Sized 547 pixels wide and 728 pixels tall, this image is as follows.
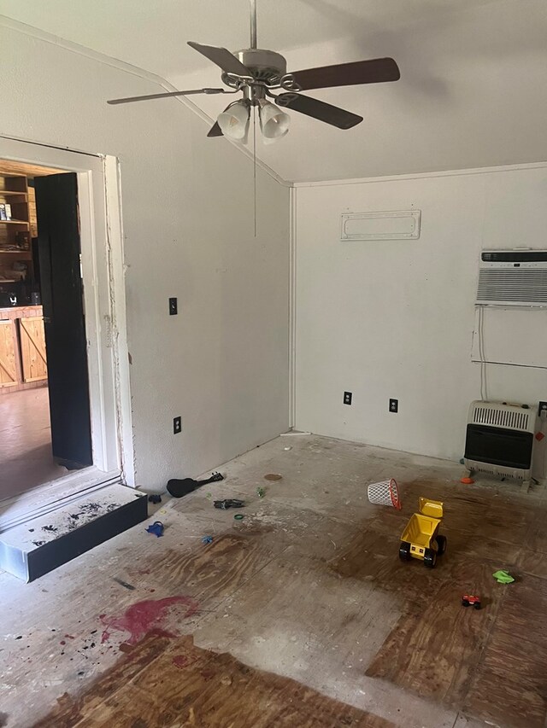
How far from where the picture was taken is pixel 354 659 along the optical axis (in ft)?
6.72

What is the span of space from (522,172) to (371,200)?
1087 millimetres

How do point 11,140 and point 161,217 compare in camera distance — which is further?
point 161,217

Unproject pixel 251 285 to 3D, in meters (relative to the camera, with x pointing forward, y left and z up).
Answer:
(4.14, 0.17, 0.61)

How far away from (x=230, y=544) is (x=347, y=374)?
2091 millimetres

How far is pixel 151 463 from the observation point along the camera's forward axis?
11.2ft

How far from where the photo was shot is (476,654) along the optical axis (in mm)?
2074

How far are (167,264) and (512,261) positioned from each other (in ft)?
7.76

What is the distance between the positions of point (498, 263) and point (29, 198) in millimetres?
5086

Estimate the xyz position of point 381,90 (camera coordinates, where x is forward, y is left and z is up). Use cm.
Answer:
(293, -59, 150)

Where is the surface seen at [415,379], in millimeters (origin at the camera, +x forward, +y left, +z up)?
(4238, -1125, -122)

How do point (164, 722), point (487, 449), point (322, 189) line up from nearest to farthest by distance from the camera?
point (164, 722)
point (487, 449)
point (322, 189)

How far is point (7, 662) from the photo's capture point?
6.64 ft

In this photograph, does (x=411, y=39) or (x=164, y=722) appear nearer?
(x=164, y=722)

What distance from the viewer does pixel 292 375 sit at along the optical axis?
15.7ft

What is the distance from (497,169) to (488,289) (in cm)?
83

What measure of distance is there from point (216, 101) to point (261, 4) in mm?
1101

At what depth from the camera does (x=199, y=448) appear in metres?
3.80

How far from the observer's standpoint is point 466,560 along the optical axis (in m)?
2.72

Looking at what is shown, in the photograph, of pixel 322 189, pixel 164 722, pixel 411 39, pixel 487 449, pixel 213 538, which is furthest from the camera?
pixel 322 189

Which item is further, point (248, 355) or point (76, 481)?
point (248, 355)

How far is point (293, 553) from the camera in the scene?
2777 millimetres

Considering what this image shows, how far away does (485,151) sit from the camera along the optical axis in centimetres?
349
